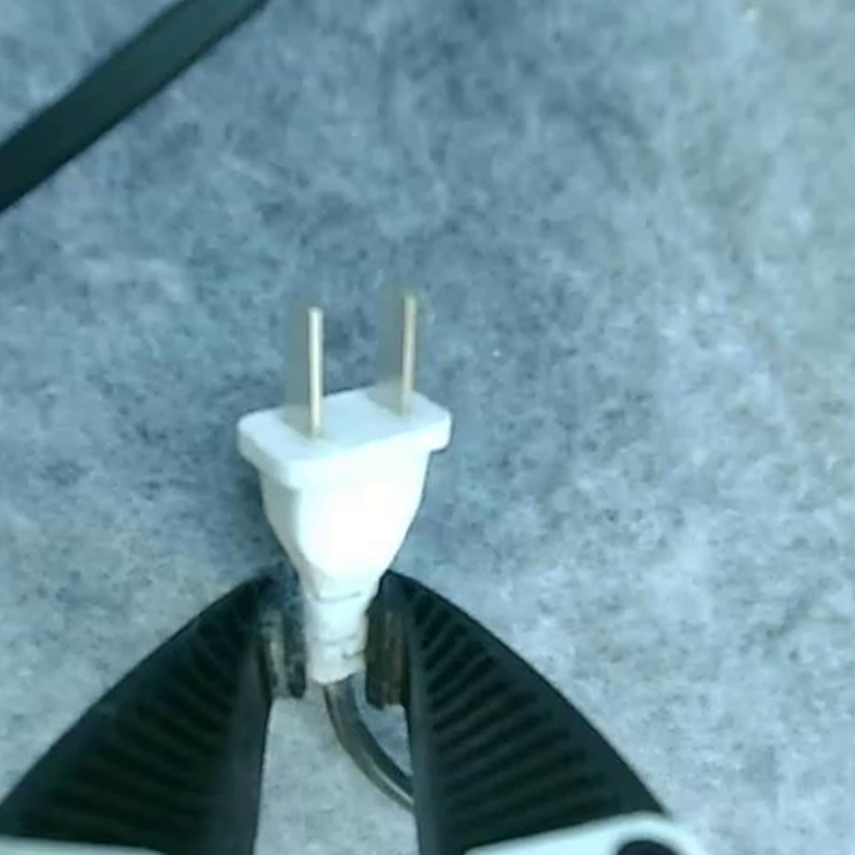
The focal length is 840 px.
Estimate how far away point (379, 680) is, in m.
0.11
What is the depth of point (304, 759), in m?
0.13
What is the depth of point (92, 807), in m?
0.08
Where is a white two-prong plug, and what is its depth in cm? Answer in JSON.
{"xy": [338, 461], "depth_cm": 9.5}
